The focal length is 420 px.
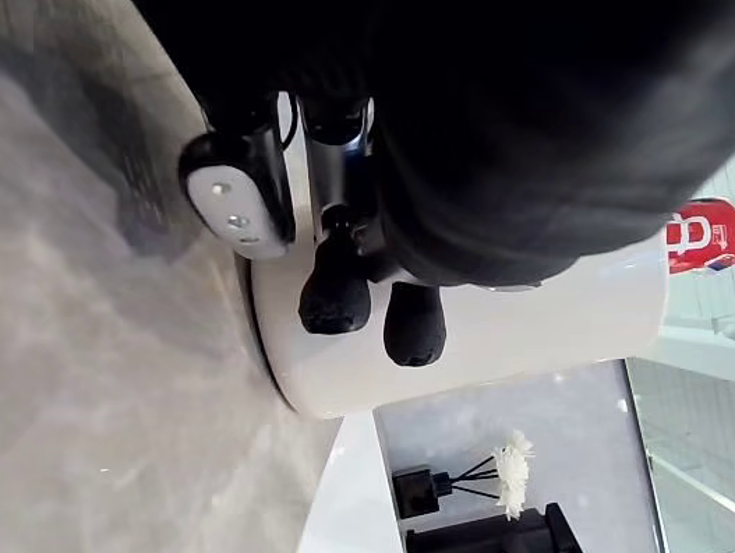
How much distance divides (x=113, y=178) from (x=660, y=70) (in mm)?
74

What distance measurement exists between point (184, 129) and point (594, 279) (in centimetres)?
11.3

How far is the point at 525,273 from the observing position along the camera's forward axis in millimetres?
71

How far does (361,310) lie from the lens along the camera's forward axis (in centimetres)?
10.9

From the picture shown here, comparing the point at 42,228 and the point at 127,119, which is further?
the point at 127,119

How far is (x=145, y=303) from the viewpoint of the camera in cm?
7.1

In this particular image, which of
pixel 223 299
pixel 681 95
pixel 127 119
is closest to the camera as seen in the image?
pixel 681 95

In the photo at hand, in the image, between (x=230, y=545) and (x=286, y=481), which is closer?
(x=230, y=545)

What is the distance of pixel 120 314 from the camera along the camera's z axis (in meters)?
0.065

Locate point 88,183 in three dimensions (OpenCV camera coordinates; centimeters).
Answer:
(-3.9, -1.3, 6.4)

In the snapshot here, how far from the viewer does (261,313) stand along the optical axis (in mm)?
121

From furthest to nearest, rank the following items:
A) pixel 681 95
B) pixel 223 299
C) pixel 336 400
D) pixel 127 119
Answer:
1. pixel 336 400
2. pixel 223 299
3. pixel 127 119
4. pixel 681 95

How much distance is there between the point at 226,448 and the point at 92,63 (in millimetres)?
71

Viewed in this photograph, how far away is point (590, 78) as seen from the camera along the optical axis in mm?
42

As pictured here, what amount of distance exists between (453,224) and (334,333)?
5.2 centimetres

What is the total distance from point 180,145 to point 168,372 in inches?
1.91

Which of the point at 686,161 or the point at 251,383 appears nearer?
the point at 686,161

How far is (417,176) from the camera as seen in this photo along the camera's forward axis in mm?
61

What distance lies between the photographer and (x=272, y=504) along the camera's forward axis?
0.102 m

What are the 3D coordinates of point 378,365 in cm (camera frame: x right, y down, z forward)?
(0.3, 2.5, 12.0)

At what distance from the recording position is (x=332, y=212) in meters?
0.120

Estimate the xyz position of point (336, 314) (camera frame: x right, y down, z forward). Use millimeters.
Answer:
(-7, 9, 101)

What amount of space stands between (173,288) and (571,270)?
0.100 meters
